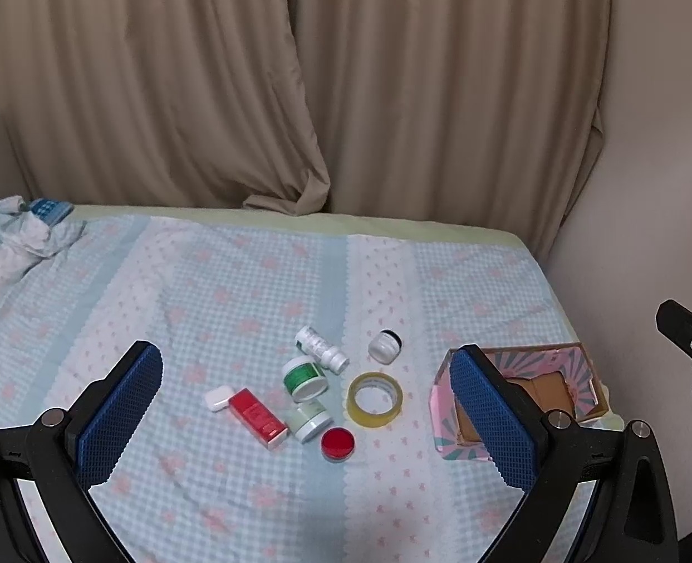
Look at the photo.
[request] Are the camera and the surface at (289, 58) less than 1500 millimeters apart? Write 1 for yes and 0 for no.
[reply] 1
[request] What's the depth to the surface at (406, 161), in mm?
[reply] 949 millimeters.
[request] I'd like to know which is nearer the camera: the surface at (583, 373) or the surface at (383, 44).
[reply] The surface at (583, 373).
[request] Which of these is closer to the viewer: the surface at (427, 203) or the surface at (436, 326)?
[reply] The surface at (436, 326).
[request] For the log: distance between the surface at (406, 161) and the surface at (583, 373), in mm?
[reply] 733 millimeters.
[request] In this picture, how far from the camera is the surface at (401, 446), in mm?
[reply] 554 millimeters.
